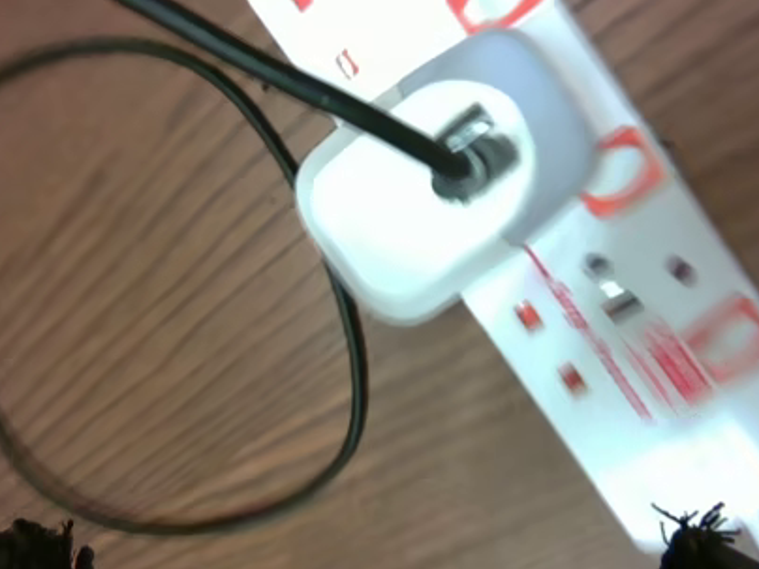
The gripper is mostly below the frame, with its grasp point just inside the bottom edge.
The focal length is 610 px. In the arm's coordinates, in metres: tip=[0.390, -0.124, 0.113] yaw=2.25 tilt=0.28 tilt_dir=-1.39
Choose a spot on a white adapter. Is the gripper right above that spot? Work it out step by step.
White adapter: pixel (384, 218)
Spot straight below the gripper: (458, 336)
Offset right in the picture ≈ -0.013 m
Offset up in the picture ≈ 0.045 m
Picture right, in the arm's axes = (cos(yaw), sin(yaw)) = (cos(2.25), sin(2.25)) = (-0.628, 0.778)
Picture up, in the arm's axes = (-sin(yaw), cos(yaw)) = (-0.778, -0.628)
Move = offset right × picture right + offset up × picture up = -0.013 × (-0.628, 0.778) + 0.045 × (-0.778, -0.628) = (-0.027, -0.038) m
New position = tip + move = (0.390, -0.124) + (-0.027, -0.038) = (0.363, -0.162) m
Distance to move = √((-0.027)² + (-0.038)²) = 0.047 m
Lined up (within 0.02 m)? 0.047 ≥ 0.02, so no
